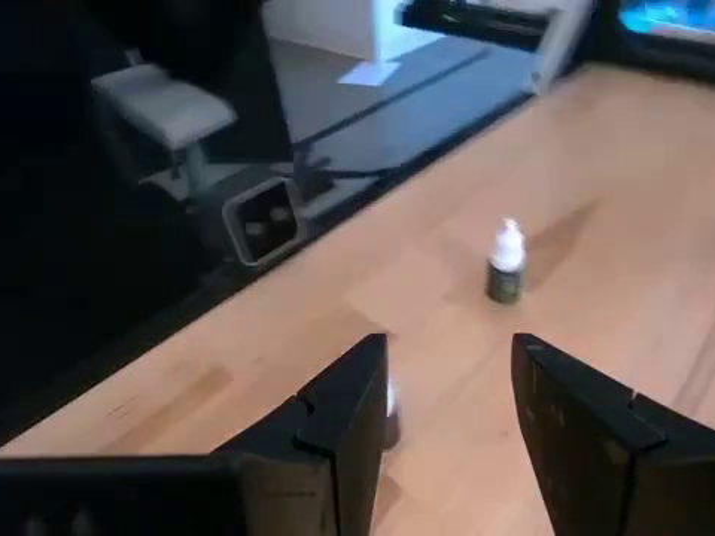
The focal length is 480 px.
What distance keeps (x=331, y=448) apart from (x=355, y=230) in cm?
27.2

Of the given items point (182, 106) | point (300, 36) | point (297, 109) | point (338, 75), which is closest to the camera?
point (182, 106)

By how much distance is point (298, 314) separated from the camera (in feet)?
0.902

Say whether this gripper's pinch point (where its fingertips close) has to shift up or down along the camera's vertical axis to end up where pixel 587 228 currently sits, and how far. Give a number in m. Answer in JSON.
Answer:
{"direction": "up", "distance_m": 0.045}

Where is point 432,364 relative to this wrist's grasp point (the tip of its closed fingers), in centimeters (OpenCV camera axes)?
(1.6, 2.9, 13.1)

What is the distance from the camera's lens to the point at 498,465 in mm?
196

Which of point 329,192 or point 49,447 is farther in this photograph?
point 329,192

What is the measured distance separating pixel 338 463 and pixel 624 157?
0.385 meters

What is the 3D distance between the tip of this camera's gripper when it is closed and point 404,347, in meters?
0.143

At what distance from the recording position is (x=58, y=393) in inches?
9.95

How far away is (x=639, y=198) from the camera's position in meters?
0.321

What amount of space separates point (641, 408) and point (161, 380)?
0.234 meters

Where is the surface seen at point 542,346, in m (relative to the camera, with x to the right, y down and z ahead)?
(0.037, 0.016, 0.093)

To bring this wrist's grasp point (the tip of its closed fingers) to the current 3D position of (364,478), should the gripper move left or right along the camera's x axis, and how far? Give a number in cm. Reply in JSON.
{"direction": "left", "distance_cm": 2.1}

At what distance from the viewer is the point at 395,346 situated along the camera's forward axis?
0.250 m

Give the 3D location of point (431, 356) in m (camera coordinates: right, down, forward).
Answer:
(0.038, 0.045, 0.242)

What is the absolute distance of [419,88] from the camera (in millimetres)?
2602

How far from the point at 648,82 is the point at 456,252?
0.339 meters

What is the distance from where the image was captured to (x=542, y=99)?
0.457 meters

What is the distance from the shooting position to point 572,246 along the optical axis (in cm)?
29.1

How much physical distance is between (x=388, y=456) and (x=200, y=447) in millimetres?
83

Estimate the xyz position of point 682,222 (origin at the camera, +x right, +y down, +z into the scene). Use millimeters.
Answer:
(213, -30, 296)

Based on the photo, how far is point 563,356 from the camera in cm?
8.7

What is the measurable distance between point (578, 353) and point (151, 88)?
702 millimetres

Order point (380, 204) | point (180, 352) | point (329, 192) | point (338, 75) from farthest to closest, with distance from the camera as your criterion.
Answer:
point (338, 75), point (380, 204), point (329, 192), point (180, 352)

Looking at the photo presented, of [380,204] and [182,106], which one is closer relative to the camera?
[380,204]

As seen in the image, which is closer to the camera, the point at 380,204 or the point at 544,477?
the point at 544,477
